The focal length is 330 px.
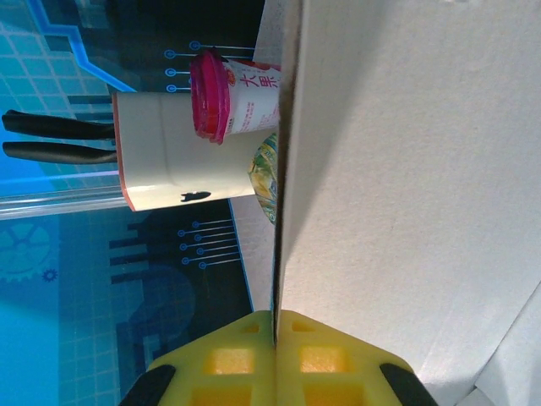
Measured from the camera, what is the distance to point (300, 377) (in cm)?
5.9

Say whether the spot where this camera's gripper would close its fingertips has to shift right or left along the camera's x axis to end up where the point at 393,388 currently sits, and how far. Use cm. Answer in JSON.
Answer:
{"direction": "right", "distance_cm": 1.9}

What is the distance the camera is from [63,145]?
0.38 metres

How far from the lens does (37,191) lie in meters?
0.76

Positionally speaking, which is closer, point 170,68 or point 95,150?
point 95,150

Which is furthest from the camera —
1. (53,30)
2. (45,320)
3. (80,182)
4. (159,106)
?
(80,182)

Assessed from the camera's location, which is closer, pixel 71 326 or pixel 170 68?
pixel 170 68

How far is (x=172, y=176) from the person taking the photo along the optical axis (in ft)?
1.25

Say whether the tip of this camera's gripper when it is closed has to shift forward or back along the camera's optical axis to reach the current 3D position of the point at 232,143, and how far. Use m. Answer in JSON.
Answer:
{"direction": "forward", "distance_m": 0.311}

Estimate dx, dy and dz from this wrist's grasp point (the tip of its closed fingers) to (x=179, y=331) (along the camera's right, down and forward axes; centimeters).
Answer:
(-21.0, 24.7, 65.1)

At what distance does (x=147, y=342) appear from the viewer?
71.9 cm

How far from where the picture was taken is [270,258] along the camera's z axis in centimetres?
55.6

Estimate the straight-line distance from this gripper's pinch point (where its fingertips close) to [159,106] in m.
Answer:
0.36

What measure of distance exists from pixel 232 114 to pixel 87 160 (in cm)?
20.5

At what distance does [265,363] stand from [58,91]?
62.8cm

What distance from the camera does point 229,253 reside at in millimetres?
850

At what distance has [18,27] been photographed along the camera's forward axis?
435 mm

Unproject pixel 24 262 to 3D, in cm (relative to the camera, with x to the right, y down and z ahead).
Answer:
(-55.2, 12.5, 72.9)

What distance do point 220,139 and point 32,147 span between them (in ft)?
0.69

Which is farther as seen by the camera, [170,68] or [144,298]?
[144,298]

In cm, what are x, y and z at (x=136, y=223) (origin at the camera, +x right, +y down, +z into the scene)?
(-33.8, 4.3, 82.4)

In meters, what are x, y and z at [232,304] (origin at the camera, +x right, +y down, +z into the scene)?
(-0.096, 0.237, 0.797)

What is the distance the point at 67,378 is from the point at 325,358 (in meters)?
0.79

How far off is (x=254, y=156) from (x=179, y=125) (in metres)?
0.10

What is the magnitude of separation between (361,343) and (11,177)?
0.85 m

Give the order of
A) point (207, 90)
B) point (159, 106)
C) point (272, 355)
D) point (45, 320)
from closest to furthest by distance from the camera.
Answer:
point (272, 355)
point (207, 90)
point (159, 106)
point (45, 320)

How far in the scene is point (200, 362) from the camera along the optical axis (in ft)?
0.22
